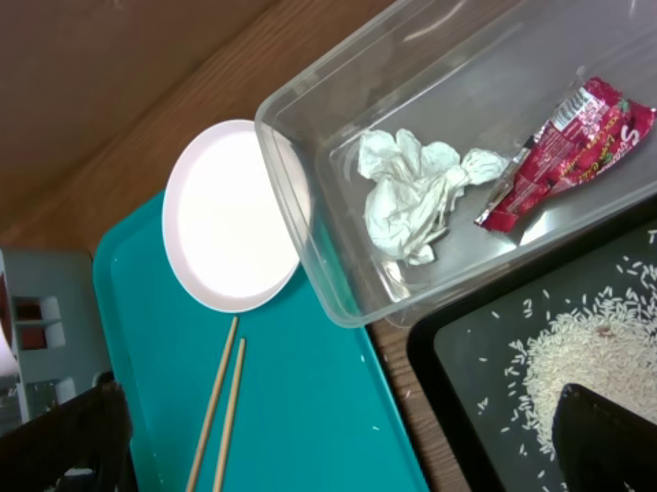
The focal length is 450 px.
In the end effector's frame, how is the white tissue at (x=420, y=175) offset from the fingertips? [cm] right by 6.4, down by 2.8, forward by 27.9
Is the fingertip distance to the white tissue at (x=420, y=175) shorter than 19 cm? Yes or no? no
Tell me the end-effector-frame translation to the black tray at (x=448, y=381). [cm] right by 8.4, down by 17.2, forward by 20.0
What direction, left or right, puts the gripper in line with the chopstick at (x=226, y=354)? left
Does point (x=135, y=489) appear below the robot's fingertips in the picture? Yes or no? yes
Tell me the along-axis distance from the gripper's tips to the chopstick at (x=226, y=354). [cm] 28.4
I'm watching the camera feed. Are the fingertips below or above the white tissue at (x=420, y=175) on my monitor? below
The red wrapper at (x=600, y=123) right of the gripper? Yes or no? yes
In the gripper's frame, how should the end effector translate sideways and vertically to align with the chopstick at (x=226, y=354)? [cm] left by 11.5, down by 21.3
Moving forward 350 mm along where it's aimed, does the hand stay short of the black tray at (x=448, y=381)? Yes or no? no
